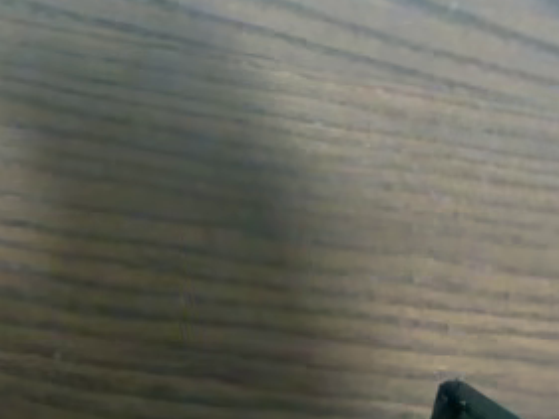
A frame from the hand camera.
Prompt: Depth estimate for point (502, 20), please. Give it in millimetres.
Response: approx. 230 mm

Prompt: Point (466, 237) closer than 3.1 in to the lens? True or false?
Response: false

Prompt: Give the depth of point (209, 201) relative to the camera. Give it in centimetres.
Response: approx. 16.3 cm

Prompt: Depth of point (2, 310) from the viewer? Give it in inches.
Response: approx. 5.3 in

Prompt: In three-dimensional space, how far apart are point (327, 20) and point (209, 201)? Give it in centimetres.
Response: approx. 7.5 cm

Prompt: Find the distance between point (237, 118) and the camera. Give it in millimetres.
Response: approx. 175 mm

